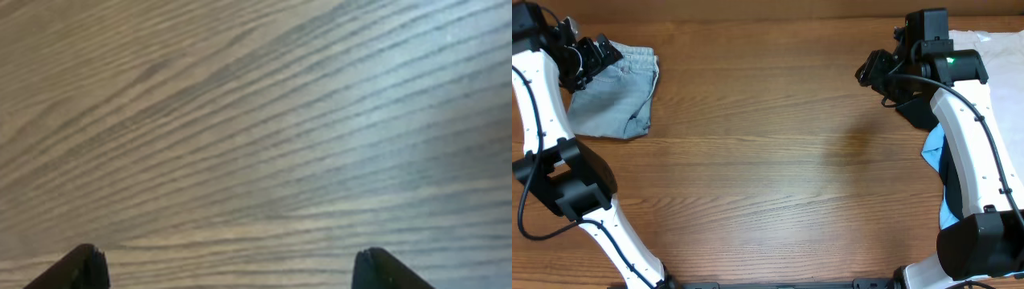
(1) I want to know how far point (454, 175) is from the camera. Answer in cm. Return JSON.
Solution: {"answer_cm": 29.0}
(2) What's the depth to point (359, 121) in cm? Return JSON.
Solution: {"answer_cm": 30.5}
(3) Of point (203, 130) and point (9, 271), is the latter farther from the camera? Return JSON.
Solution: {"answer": true}
